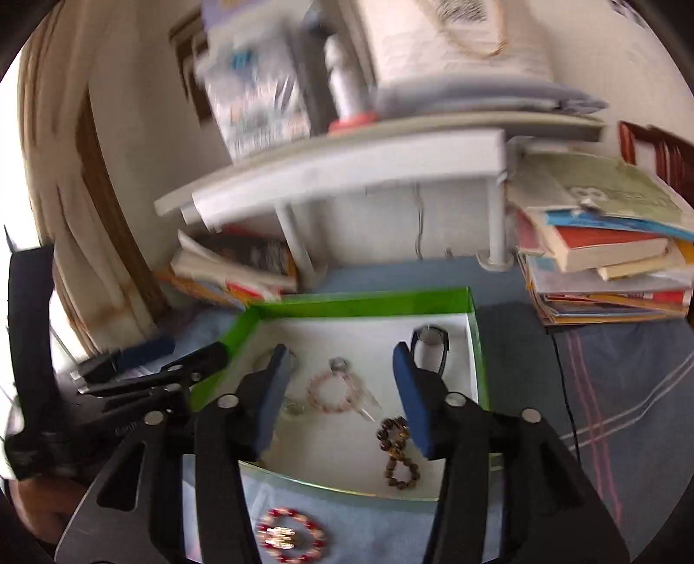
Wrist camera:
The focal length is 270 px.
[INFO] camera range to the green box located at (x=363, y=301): 29 centimetres
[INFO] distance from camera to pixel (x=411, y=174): 15 centimetres
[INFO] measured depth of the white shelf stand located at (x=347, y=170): 16 centimetres
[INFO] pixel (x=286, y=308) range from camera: 33 centimetres
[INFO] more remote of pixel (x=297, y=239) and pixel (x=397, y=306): pixel (x=297, y=239)
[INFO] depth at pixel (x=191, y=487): 19 centimetres
